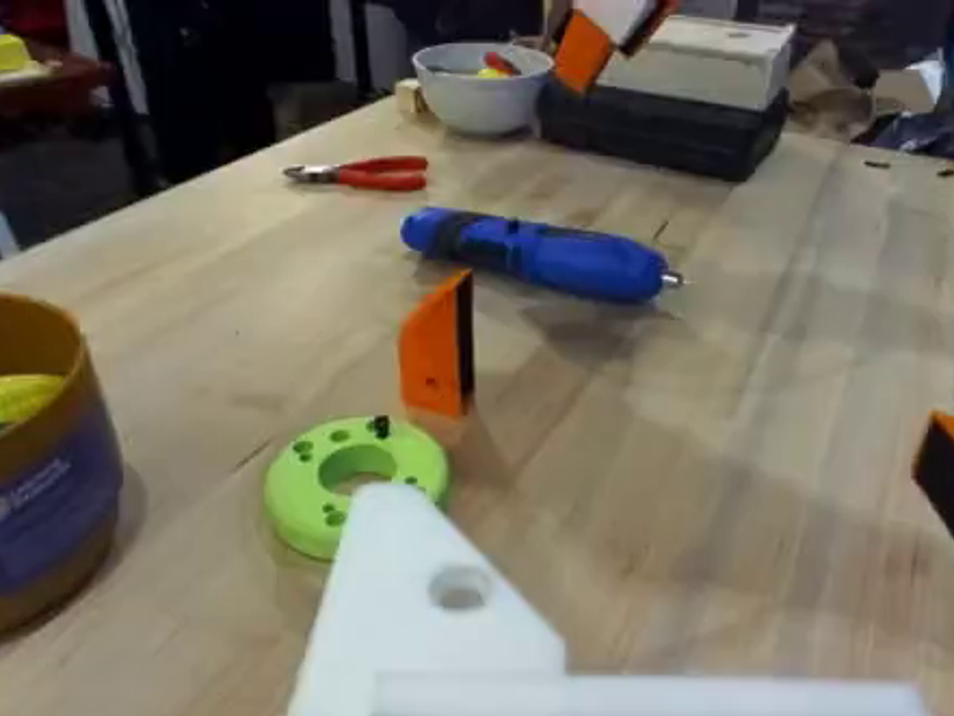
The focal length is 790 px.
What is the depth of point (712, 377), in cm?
50.5
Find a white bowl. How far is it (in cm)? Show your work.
Position in the image: (479, 87)
Endpoints: (420, 89), (539, 89)
Size in pixels = 539 - 420 = 119 px
True size ≈ 12.3 cm
Depth = focal length × true size / size in pixels = 790 × 12.3 / 119 = 81.7 cm
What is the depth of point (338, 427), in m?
0.415
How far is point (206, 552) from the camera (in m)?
0.367
